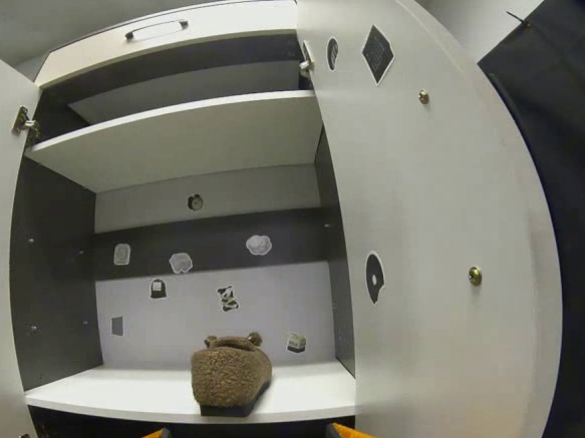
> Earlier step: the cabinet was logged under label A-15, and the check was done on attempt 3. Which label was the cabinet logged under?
Label A-15
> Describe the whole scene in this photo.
An open white cabinet with dark side panels is seen from the front, with stickers on its back wall and on the inside of the right door. A brown, fuzzy object with two small rounded bumps on top sits on the lower board. Two orange tips, probably from the gripper, show at the bottom edge.
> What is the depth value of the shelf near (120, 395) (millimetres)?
The camera is 344 mm from the shelf near (120, 395).
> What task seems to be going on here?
Possibly picking or placing an item in a cabinet
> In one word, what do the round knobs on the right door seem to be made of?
Metal
